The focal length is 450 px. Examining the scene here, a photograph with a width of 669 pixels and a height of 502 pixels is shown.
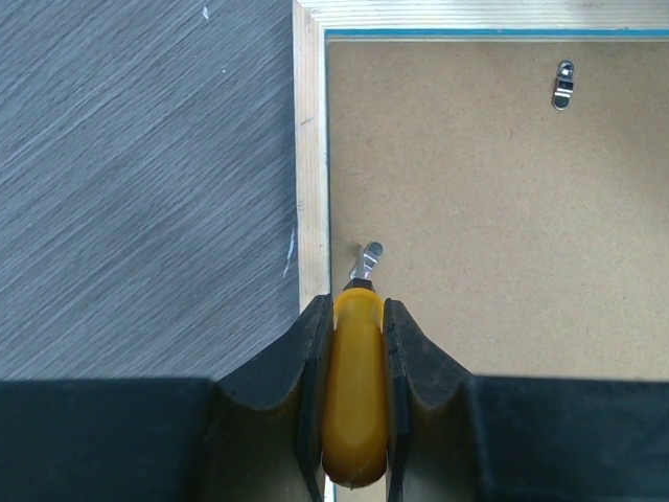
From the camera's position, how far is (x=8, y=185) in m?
0.235

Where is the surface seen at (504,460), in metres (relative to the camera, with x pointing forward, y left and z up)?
(0.030, -0.012, -0.014)

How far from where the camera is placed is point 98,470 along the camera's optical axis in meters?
0.031

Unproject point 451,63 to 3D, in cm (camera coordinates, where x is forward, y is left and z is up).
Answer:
(21.4, -5.6, 9.0)

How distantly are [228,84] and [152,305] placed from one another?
0.119m

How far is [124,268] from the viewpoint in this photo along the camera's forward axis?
0.238m

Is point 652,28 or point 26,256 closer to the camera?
point 652,28

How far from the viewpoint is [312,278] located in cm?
23.0

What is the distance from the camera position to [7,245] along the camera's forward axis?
0.238 meters

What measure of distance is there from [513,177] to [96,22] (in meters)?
0.217

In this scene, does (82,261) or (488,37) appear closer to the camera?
(488,37)

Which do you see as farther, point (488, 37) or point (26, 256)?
point (26, 256)

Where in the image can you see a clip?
[369,254]

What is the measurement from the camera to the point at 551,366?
22.8 cm

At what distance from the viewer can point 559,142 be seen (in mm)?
215

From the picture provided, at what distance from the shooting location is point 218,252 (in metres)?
0.235

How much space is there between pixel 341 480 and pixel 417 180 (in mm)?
171

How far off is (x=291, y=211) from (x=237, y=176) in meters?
0.032
